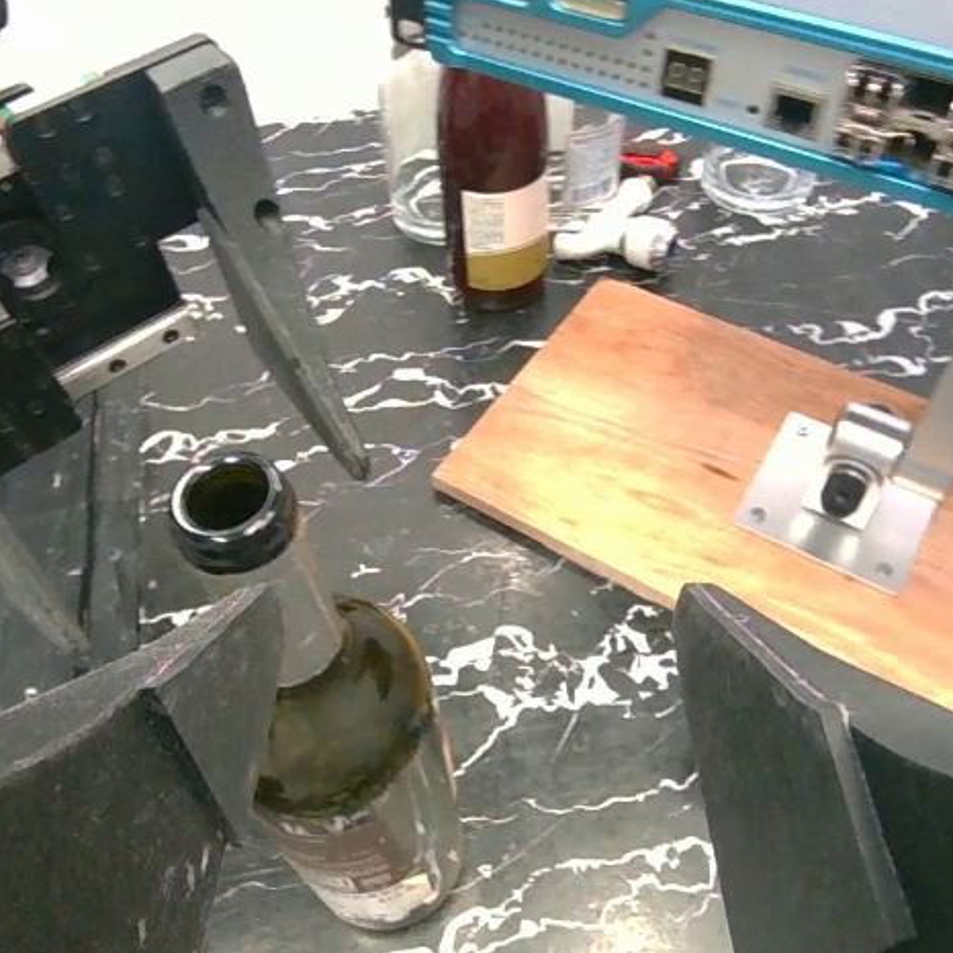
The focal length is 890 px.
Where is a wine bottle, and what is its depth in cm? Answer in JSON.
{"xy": [491, 109], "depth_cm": 53.6}
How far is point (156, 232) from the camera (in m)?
0.263
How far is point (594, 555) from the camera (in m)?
0.511
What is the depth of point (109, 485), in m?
0.577
